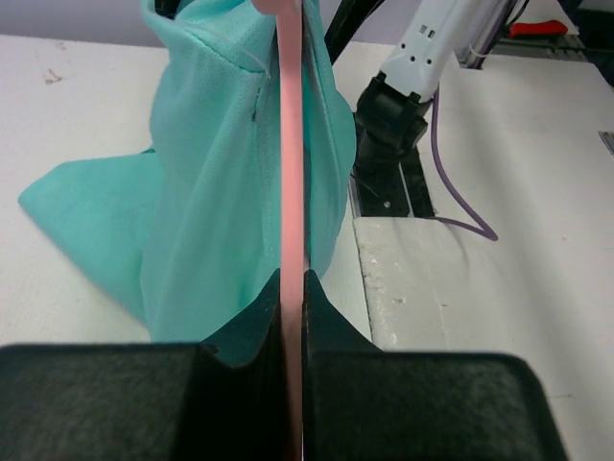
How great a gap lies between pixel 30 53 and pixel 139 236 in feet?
1.37

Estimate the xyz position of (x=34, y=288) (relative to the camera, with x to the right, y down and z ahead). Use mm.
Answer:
(-313, 62, 415)

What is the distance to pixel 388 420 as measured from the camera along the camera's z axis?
0.106 feet

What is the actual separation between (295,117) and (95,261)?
0.40 metres

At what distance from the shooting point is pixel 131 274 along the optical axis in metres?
0.42

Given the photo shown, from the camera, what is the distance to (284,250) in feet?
0.36

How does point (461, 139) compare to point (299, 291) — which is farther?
point (461, 139)

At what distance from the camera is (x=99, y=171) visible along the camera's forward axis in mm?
481

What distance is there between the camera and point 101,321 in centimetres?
40.8

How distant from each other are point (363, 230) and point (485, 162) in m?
0.27

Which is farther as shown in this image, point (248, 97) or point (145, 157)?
point (145, 157)

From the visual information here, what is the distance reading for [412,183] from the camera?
57.0cm

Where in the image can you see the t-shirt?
(216, 192)

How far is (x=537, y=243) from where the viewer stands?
21.64 inches

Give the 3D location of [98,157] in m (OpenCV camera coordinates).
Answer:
(-0.299, -0.105, 0.516)

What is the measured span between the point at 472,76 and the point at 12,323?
32.57 inches

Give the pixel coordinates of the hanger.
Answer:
(290,174)

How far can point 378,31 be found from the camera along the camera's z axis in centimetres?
70.9

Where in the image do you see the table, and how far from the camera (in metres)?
[537, 192], 0.603 metres

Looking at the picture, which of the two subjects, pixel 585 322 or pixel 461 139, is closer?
pixel 585 322
